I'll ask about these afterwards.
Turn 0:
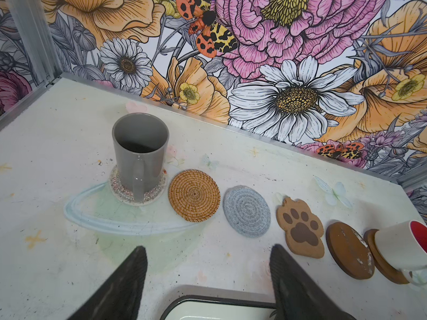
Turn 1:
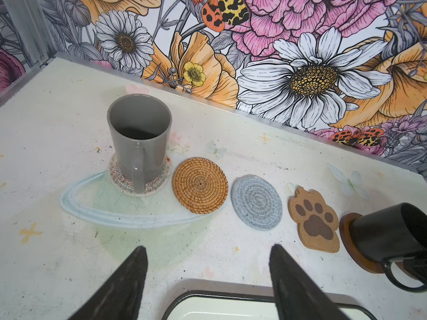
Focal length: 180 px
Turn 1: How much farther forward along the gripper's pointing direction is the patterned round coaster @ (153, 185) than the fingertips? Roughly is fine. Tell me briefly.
I'd say 20 cm.
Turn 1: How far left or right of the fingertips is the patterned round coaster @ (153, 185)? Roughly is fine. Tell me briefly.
My estimate is 9 cm left.
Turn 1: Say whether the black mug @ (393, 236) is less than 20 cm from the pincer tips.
No.
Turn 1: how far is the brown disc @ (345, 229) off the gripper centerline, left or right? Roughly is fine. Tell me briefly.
Looks like 29 cm right.
